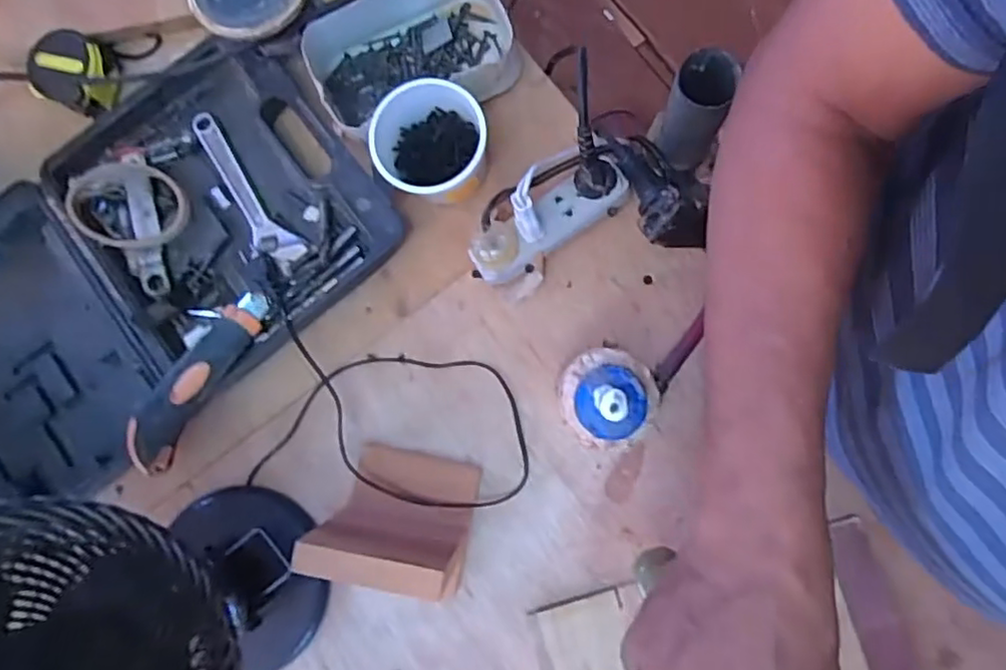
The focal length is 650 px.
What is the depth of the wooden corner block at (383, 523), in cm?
48.8
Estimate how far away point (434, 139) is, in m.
0.51
